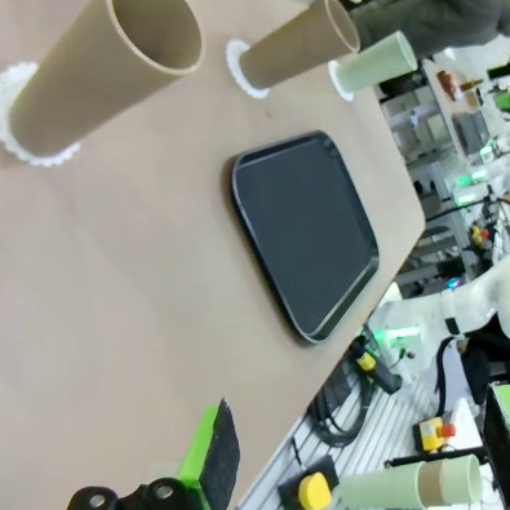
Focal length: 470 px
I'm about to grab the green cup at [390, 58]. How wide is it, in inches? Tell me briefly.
Measured across, the green cup at [390, 58] comes to 3 inches.
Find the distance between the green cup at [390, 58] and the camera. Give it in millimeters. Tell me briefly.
Seen from the camera, the green cup at [390, 58] lies at a depth of 837 millimeters.
